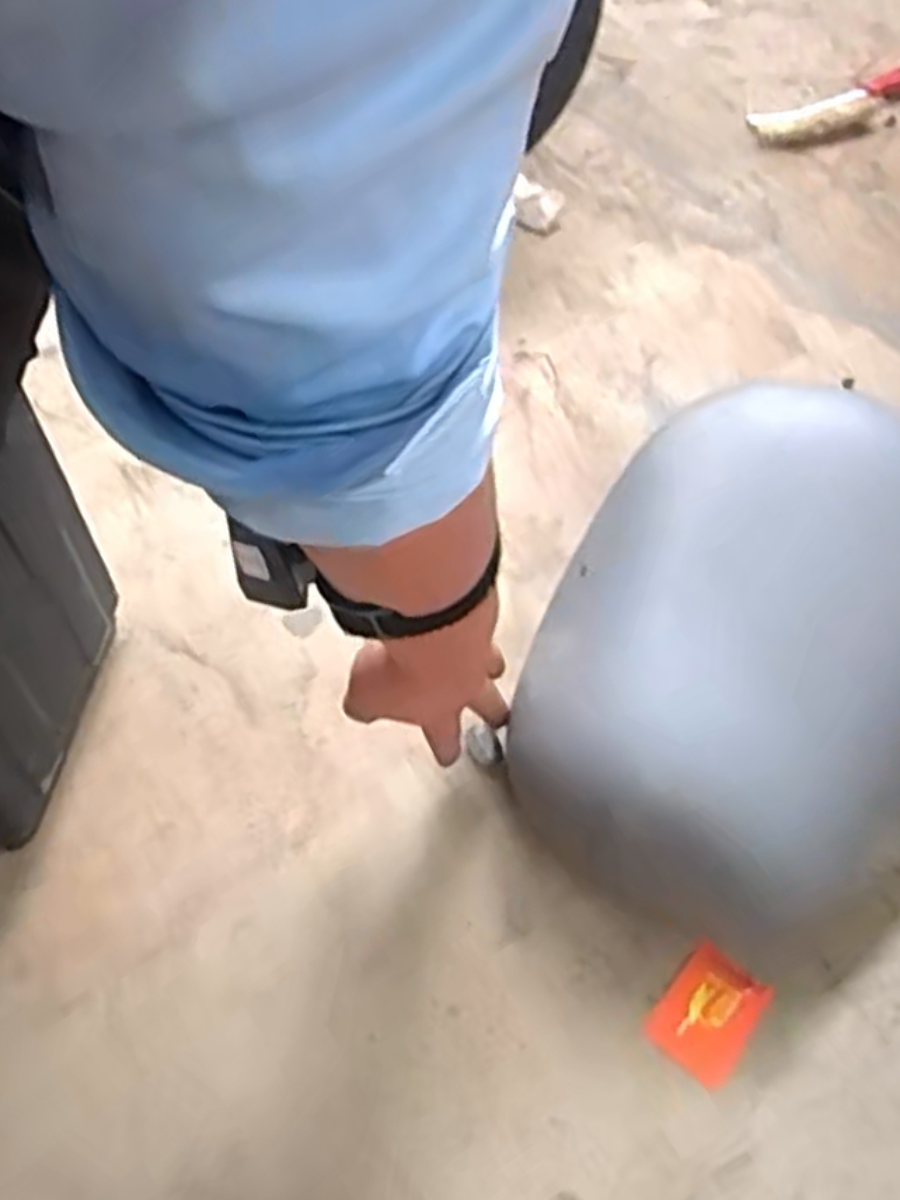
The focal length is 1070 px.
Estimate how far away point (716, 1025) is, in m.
0.614
